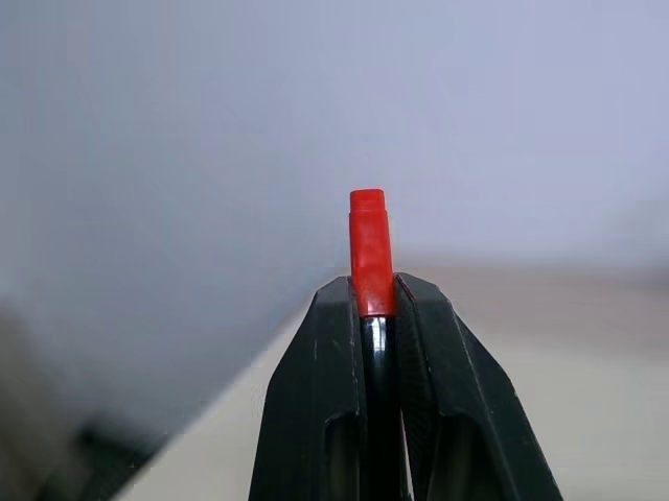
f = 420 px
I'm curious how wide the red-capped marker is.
about 1.0cm
